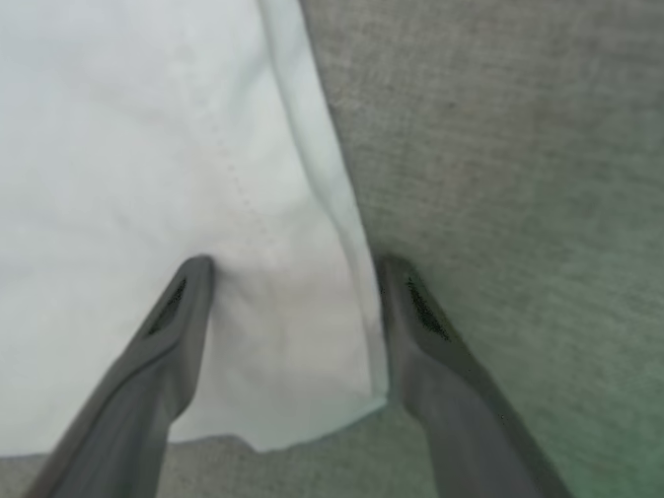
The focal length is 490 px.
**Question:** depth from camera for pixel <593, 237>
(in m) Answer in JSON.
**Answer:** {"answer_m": 0.078}

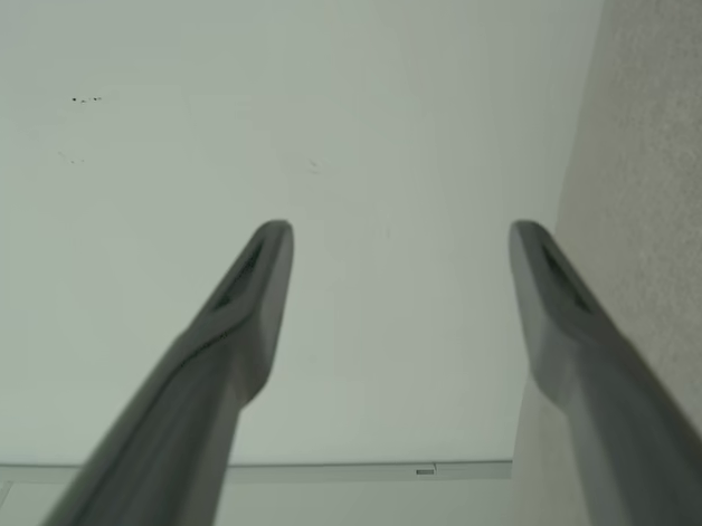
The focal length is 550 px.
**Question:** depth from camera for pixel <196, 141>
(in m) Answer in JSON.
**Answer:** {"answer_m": 0.655}

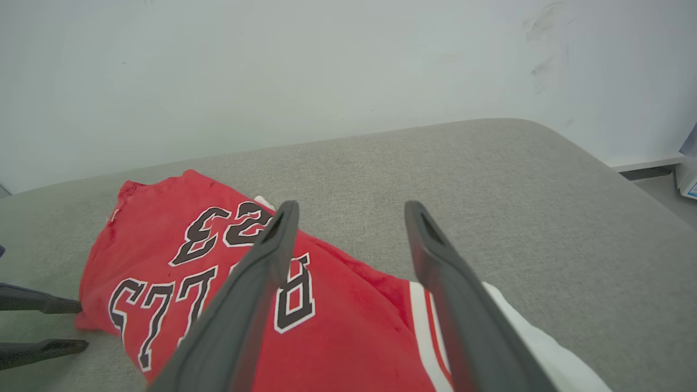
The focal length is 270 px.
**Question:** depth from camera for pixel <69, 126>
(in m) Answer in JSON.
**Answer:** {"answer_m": 0.585}

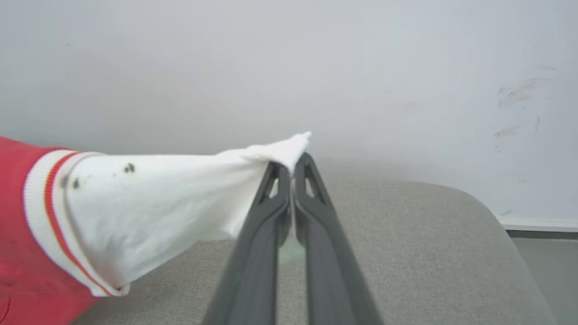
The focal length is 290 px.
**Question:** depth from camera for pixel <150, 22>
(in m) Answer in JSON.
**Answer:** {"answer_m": 0.460}

